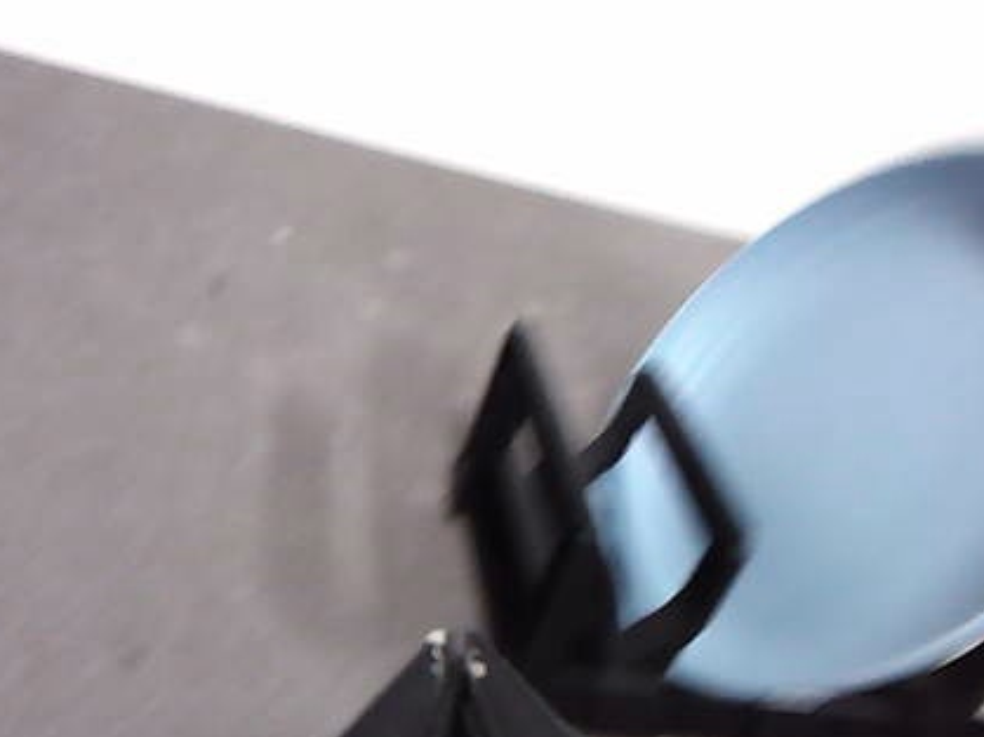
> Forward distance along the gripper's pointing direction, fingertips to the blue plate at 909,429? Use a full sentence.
To be level with the blue plate at 909,429, the gripper must still advance 21.8cm.
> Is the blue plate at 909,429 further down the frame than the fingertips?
No.
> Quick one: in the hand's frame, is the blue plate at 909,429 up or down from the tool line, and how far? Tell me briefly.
It's 4.4cm down.
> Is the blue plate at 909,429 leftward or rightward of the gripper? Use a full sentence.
With the gripper as reference, the blue plate at 909,429 sits to the right.
